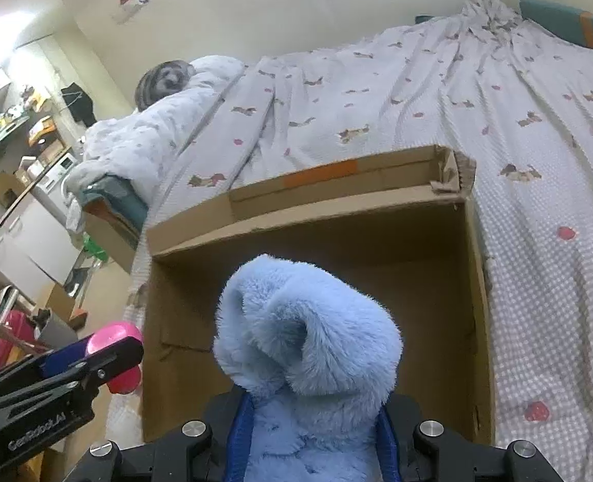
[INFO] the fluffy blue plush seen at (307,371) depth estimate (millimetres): 81
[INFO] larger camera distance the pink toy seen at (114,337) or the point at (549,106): point at (549,106)
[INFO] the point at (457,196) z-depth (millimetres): 196
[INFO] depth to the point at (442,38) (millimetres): 1003
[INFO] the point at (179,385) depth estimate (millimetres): 284
